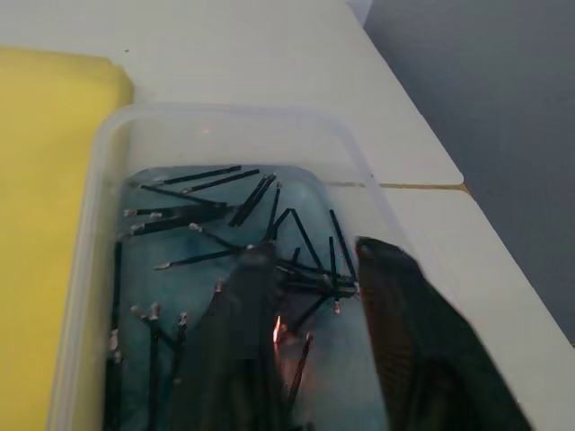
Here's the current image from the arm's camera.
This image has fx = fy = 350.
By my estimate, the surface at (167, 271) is 18.6 cm from the camera.
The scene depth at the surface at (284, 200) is 24.2 cm.
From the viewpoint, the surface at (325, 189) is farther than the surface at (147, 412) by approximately 10.8 cm.
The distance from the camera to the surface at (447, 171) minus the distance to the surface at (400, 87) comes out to -10.0 cm.
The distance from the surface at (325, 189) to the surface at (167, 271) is 12.3 cm.
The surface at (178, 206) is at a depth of 21.5 cm.
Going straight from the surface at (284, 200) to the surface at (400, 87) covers 30.9 cm.
